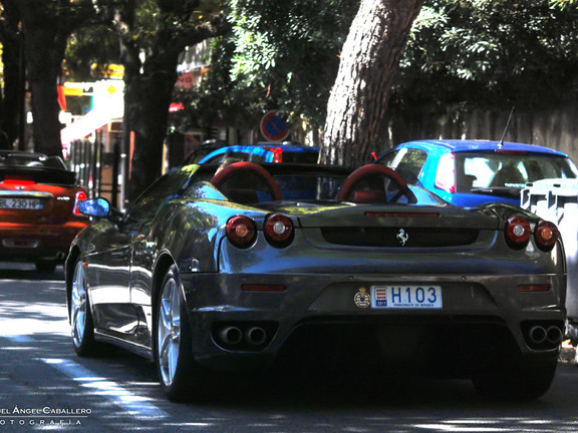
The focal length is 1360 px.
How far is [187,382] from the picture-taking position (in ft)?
22.6

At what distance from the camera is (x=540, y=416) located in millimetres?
6880

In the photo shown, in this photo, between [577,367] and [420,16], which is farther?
[420,16]

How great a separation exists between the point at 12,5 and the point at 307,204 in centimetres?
2949

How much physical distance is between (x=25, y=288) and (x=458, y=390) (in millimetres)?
8228

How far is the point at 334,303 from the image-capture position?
21.4ft

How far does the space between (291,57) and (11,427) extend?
20009 millimetres

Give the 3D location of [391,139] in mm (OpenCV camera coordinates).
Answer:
(2429, -1813, 32082)

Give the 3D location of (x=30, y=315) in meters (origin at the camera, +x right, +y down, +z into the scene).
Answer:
(-2.29, 0.88, 12.08)

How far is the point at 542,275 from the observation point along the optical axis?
6.87 metres

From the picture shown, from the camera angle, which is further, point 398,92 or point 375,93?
point 398,92

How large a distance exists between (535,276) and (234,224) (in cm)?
154

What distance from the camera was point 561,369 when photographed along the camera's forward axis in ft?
29.6

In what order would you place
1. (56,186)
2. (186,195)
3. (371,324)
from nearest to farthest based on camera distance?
1. (371,324)
2. (186,195)
3. (56,186)

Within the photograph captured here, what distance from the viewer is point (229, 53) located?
29867 millimetres

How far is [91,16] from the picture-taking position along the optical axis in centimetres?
3018

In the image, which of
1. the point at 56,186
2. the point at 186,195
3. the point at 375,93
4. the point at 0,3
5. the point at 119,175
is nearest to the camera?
the point at 186,195

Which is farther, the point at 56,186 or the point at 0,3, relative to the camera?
the point at 0,3

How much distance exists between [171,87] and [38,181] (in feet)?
37.3

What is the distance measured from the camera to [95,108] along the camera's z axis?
44.1 metres

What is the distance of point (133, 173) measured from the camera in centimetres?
2888

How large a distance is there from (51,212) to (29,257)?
61cm

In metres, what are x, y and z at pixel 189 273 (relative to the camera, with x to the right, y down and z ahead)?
(-0.50, 0.28, 6.79)
